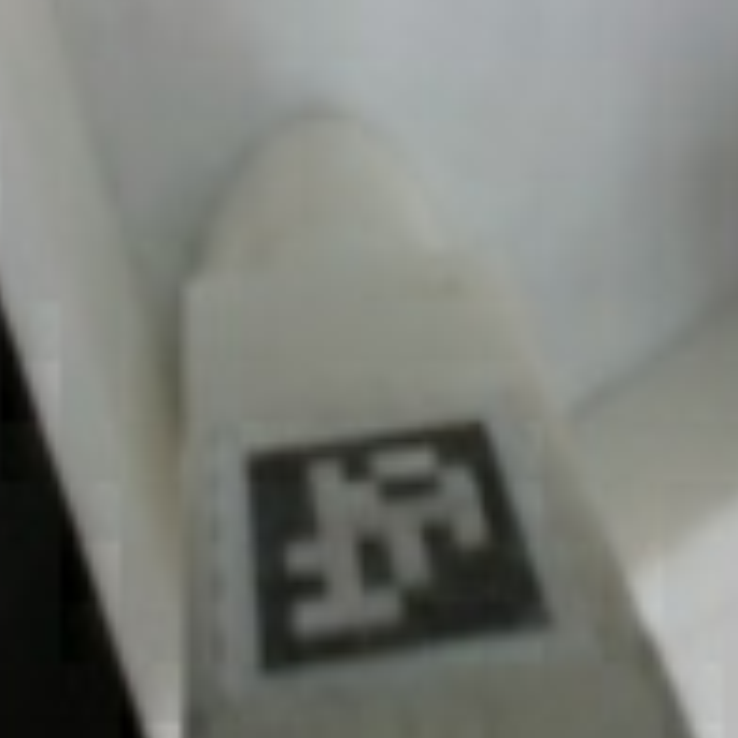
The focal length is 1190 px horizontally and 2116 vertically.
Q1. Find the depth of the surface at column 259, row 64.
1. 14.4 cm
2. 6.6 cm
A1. 1

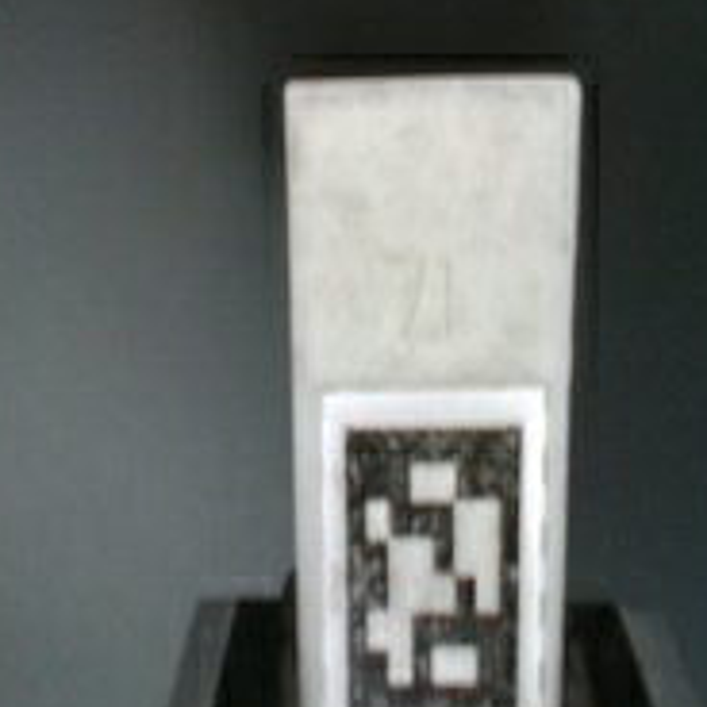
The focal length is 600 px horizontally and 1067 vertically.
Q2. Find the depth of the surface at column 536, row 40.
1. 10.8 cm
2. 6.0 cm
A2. 1

